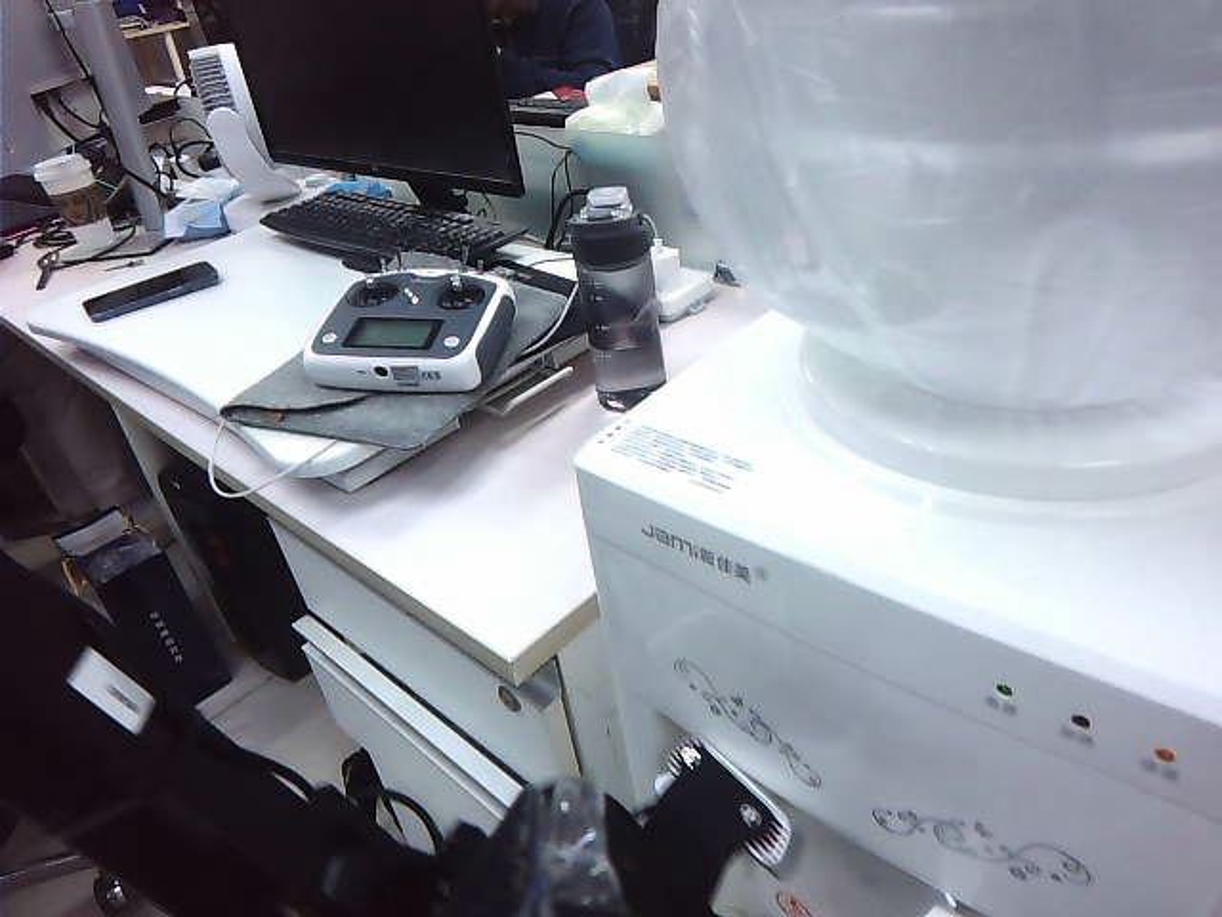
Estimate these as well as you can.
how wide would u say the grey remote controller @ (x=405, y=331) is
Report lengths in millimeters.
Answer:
176mm.
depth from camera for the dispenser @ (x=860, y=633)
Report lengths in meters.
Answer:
0.323m.
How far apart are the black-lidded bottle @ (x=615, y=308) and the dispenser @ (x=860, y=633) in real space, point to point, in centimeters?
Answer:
51.4cm.
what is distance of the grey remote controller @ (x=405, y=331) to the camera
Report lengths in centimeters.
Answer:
78.8cm.
